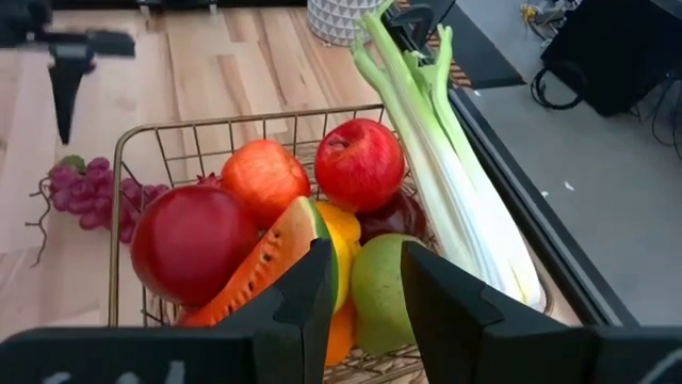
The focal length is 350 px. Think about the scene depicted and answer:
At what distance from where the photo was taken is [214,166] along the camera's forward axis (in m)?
0.42

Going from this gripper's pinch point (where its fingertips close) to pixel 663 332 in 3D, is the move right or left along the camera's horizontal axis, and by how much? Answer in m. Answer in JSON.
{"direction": "right", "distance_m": 0.023}

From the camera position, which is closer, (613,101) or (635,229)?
(635,229)

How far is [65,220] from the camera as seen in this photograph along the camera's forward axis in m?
0.35

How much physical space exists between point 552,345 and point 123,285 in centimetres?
37.4

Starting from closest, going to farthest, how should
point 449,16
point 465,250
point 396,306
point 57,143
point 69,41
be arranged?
point 396,306, point 465,250, point 69,41, point 57,143, point 449,16

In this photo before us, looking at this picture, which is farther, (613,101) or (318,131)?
(613,101)

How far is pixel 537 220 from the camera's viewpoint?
440 mm

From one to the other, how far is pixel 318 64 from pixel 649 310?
1703mm

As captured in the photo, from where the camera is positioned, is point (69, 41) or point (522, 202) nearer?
point (69, 41)

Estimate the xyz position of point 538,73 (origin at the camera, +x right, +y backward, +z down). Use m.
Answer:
(1.221, -2.087, -0.738)

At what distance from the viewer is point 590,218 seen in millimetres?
1627

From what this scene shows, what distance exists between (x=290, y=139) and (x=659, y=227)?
2041 millimetres

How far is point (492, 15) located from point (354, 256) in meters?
2.94

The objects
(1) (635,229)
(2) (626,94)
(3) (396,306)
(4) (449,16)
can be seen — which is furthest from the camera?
(4) (449,16)

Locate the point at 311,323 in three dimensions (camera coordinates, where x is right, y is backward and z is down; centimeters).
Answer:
(-0.5, -6.4, 2.4)

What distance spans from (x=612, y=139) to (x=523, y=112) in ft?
1.80

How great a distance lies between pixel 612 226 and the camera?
63.87 inches

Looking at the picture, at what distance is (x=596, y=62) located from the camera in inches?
78.71

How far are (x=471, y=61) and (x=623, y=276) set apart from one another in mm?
1439

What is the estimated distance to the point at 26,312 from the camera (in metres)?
0.30

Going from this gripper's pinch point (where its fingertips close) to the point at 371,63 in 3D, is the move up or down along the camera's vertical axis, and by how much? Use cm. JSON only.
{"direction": "up", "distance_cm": 14.8}

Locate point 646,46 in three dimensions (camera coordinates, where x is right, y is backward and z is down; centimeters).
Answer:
(161.9, -180.1, -77.7)

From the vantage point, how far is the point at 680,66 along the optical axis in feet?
6.36

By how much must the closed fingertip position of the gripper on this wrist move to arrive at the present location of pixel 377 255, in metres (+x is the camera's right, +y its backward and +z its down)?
(0.017, -0.127, 0.023)

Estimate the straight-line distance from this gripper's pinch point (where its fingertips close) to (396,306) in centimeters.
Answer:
12.5

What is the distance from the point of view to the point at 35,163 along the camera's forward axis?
38.2 centimetres
